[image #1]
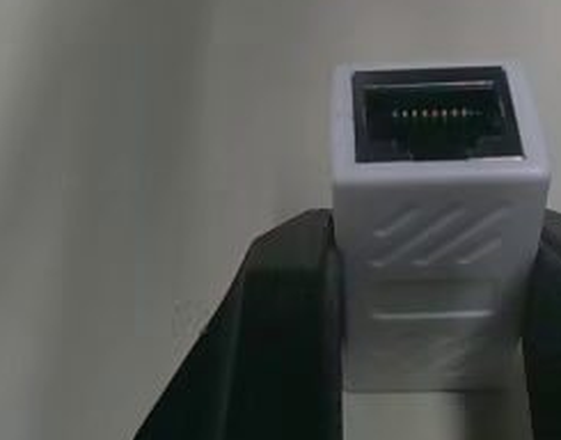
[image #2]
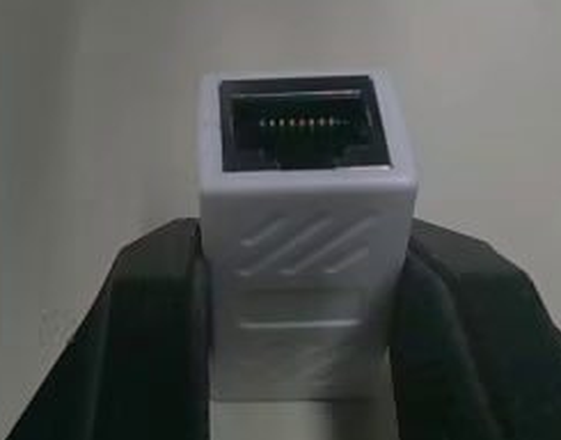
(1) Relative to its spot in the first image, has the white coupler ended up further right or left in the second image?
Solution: left
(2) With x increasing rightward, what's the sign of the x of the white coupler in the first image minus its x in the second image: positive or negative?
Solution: positive
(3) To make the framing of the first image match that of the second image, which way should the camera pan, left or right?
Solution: right
